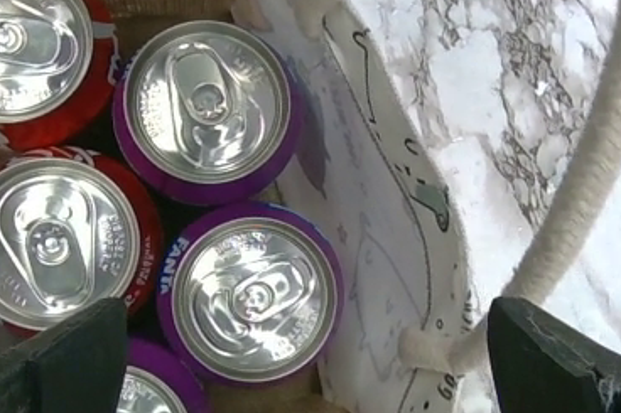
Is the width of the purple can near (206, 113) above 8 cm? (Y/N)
N
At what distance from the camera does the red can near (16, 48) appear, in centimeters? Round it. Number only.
21
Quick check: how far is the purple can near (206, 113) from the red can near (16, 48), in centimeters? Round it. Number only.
6
